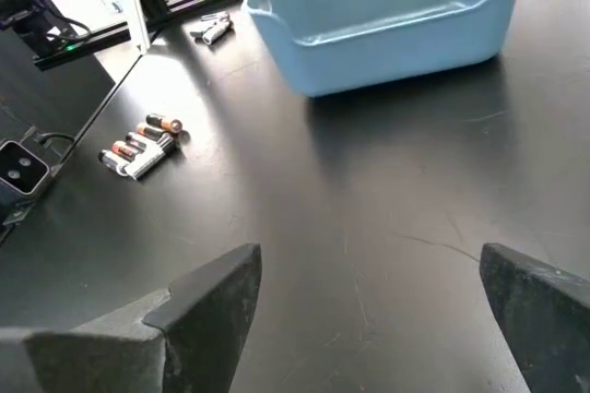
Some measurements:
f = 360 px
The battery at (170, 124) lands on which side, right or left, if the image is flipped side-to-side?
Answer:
right
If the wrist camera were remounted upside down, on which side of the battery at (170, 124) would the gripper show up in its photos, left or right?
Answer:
left
